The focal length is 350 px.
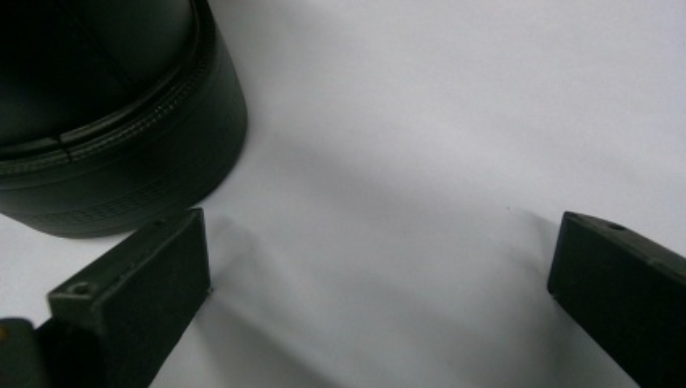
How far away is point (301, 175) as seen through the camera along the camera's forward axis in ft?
0.438

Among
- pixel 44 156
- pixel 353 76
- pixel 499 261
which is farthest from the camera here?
pixel 353 76

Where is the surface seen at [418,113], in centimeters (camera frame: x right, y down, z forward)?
(3.1, -3.3, 14.4)

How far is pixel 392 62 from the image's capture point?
0.508 feet

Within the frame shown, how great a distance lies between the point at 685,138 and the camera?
0.135 m

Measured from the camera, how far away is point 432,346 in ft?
0.355

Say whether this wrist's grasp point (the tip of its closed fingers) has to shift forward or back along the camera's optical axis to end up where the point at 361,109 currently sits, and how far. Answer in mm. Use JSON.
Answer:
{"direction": "forward", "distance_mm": 33}

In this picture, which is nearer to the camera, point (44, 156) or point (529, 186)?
point (44, 156)

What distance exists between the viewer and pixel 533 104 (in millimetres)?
144

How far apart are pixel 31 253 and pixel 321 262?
0.350 ft

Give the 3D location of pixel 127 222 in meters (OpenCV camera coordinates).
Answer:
(-0.075, 0.010, 0.122)

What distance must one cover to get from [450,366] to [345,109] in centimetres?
10.1

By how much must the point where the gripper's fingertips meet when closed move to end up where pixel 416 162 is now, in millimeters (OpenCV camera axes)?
(20, -19, 22)

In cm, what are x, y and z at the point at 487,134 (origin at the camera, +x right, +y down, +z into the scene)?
(5.7, -2.3, 13.9)

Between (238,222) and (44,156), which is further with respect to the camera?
(238,222)

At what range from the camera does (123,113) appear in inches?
3.65

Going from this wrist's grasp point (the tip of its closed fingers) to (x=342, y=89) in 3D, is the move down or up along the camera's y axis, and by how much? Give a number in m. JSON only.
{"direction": "up", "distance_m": 0.051}

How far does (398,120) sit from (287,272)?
7.4 centimetres

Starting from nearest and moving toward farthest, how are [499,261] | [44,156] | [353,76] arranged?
[44,156], [499,261], [353,76]

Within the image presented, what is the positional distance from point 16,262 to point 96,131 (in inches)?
2.97

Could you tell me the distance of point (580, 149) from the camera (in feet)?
0.443

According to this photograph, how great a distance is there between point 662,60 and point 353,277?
0.534 ft

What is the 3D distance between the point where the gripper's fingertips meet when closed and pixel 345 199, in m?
0.019

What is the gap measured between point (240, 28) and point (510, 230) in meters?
0.147

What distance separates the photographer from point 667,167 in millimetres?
130

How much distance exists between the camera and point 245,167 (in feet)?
0.446

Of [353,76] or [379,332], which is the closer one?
[379,332]
